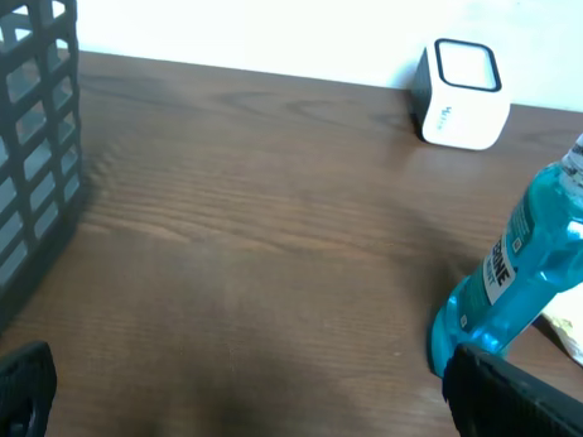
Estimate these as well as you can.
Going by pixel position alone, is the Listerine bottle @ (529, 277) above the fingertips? Yes.
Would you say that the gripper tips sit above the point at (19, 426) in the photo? Yes.
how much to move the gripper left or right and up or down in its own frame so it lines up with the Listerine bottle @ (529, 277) 132 mm right, then 35 mm down.
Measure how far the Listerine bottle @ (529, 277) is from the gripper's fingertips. Roughly 163 mm.
